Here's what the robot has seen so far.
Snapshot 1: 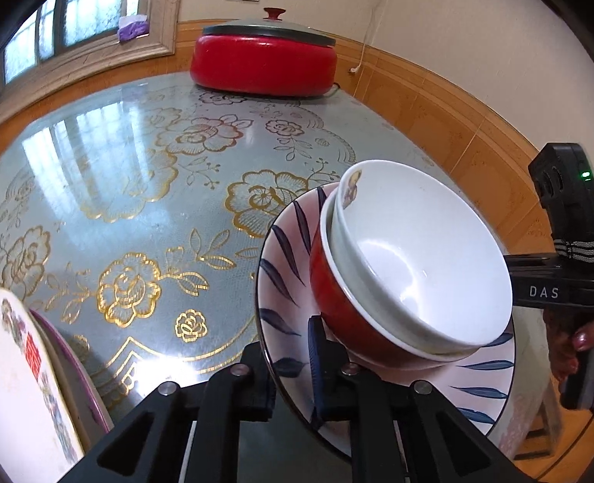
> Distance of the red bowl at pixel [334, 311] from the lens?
0.099 meters
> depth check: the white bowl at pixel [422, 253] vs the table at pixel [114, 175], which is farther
the table
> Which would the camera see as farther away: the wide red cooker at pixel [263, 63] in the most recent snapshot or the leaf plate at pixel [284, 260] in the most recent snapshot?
the wide red cooker
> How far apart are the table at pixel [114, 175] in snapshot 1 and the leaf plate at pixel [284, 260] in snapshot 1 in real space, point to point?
0.222 meters
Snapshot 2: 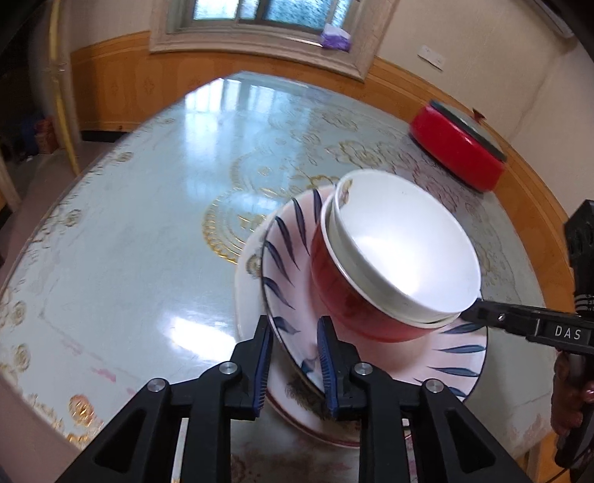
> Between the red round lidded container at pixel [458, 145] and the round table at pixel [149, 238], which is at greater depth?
the red round lidded container
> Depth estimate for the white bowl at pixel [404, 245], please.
0.168 meters
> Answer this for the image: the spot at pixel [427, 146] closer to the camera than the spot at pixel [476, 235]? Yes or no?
no
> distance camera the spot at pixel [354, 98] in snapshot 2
1.209 meters
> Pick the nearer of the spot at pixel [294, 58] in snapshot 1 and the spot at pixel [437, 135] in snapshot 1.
the spot at pixel [294, 58] in snapshot 1
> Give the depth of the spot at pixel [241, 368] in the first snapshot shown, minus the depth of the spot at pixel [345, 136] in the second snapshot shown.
-0.392 meters
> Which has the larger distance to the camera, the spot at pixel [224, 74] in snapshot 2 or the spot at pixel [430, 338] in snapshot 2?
the spot at pixel [224, 74] in snapshot 2
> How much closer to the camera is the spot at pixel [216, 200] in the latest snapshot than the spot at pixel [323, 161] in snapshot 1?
0.055 meters
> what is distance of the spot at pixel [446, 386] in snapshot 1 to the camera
0.097 meters
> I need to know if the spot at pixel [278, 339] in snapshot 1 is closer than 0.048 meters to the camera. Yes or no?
no
